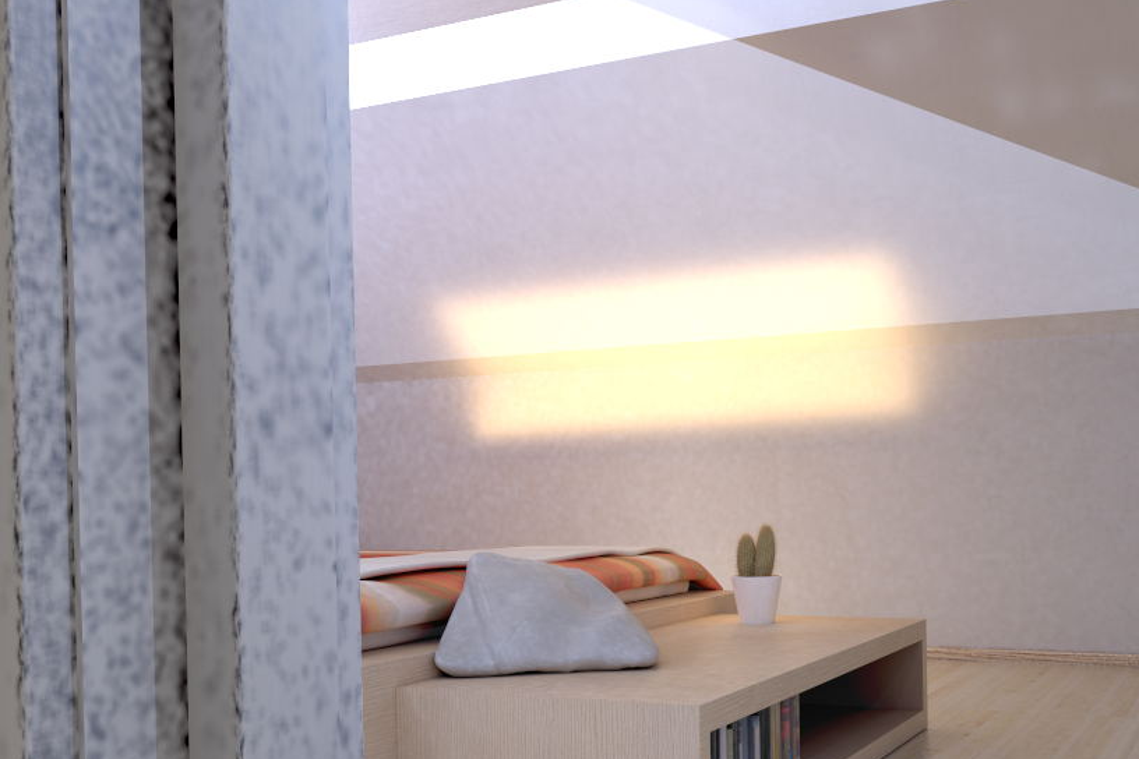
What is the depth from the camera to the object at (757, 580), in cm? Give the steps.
Edge pixels: (746, 533), (761, 624)
Real size across the line of sight ≈ 25.7 cm
Size in pixels = √((761 - 746)² + (624 - 533)²) = 92 px
Focal length ≈ 1240 px
Distance = focal length · real size / size in pixels = 1240 · 25.7 / 92 = 346.4 cm
